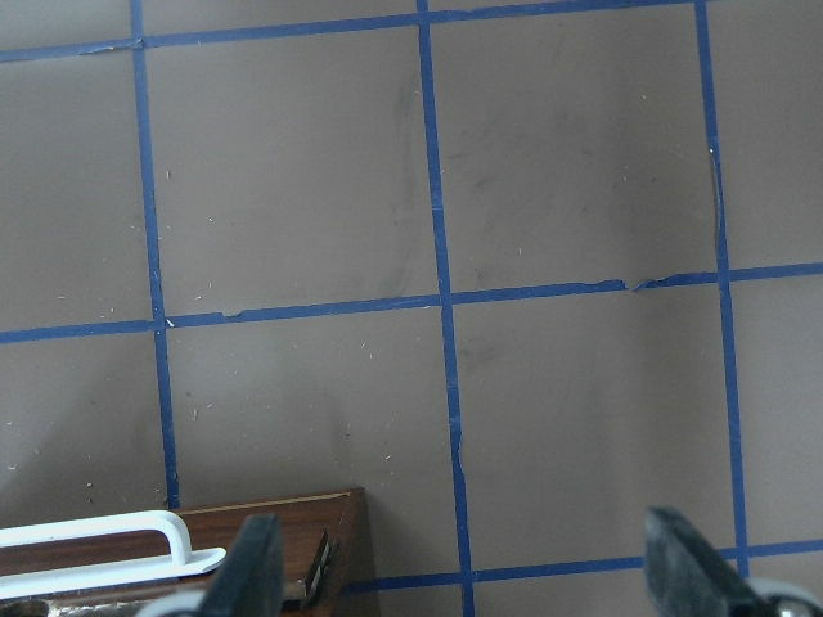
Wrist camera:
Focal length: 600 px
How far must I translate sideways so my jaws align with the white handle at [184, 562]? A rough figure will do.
left by 0.16 m
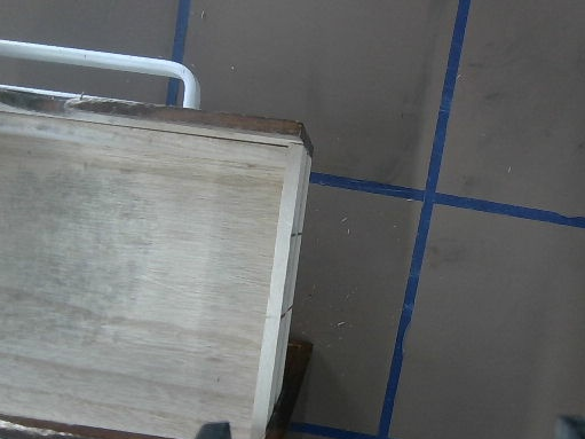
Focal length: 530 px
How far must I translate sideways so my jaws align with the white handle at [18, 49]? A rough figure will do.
left by 0.23 m
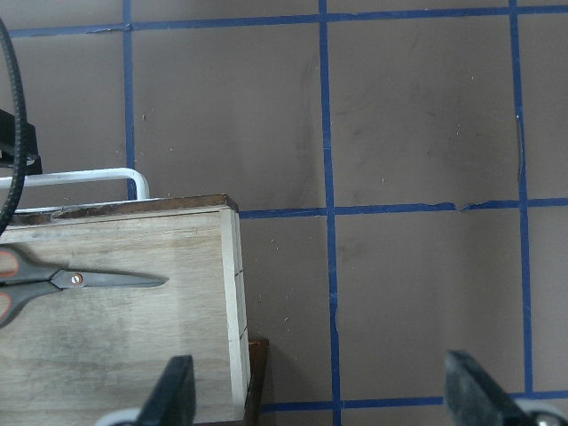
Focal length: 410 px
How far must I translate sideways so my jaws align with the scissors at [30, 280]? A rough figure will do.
left by 0.21 m
